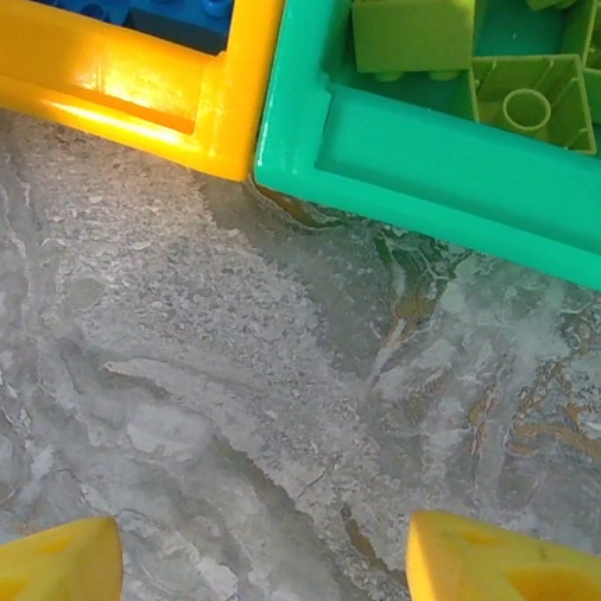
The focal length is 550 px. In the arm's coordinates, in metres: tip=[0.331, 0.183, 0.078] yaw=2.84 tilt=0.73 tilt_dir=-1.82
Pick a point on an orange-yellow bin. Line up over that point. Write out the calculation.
Orange-yellow bin: at (170, 101)
Where the gripper would land: (275, 525)
Offset right in the image ≈ -0.023 m
Offset up in the image ≈ 0.105 m
Image right, in the arm's axes = (cos(yaw), sin(yaw)) = (cos(2.84), sin(2.84)) = (-0.955, 0.297)
Image up, in the arm's axes = (-sin(yaw), cos(yaw)) = (-0.297, -0.955)
Move = offset right × image right + offset up × image up = -0.023 × (-0.955, 0.297) + 0.105 × (-0.297, -0.955) = (-0.009, -0.107) m
Goal = tip + move = (0.331, 0.183) + (-0.009, -0.107) = (0.322, 0.076) m
Distance to move = √((-0.009)² + (-0.107)²) = 0.107 m
Lined up before moving (within 0.02 m)? 0.107 ≥ 0.02, so no
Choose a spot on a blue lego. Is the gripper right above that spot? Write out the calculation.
Blue lego: at (195, 24)
Where the gripper would land: (275, 525)
Offset right in the image ≈ -0.017 m
Offset up in the image ≈ 0.128 m
Image right, in the arm's axes = (cos(yaw), sin(yaw)) = (cos(2.84), sin(2.84)) = (-0.955, 0.297)
Image up, in the arm's axes = (-sin(yaw), cos(yaw)) = (-0.297, -0.955)
Move = offset right × image right + offset up × image up = -0.017 × (-0.955, 0.297) + 0.128 × (-0.297, -0.955) = (-0.022, -0.127) m
Goal = tip + move = (0.331, 0.183) + (-0.022, -0.127) = (0.309, 0.056) m
Distance to move = √((-0.022)² + (-0.127)²) = 0.129 m
Lined up (within 0.02 m)? 0.129 ≥ 0.02, so no
